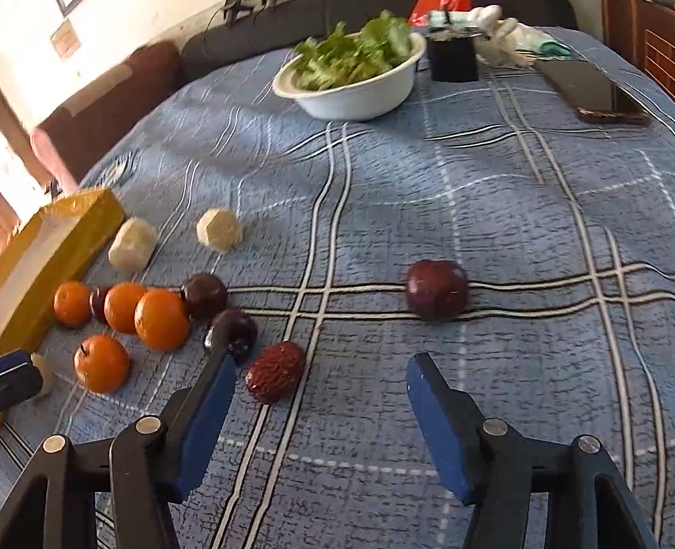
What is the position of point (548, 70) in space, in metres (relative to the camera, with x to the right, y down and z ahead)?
(0.230, -0.215, 0.268)

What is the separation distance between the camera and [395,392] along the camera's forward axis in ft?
0.447

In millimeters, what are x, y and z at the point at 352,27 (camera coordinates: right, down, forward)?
(77, -1006, 1139)

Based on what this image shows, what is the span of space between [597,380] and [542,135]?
7.12 inches

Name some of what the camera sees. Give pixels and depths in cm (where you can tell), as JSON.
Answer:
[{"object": "lone plum", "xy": [437, 296], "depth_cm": 14.1}, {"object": "red date", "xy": [277, 372], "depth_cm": 14.1}, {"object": "phone", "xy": [598, 90]}, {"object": "black box", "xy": [453, 59], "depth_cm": 29.2}]

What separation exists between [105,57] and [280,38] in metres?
1.420

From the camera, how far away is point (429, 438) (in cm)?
8.7

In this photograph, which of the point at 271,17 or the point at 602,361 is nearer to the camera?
the point at 602,361

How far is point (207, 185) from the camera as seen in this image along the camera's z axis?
0.910 ft

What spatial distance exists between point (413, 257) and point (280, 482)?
125mm

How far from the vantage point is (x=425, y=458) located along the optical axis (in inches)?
4.44

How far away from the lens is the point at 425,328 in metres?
0.152

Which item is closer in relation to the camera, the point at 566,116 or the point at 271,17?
the point at 566,116

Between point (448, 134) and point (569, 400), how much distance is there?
0.702ft

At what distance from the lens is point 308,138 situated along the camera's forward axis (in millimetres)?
277

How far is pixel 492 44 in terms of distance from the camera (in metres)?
0.291

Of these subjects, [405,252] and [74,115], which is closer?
[405,252]

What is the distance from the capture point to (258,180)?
255mm
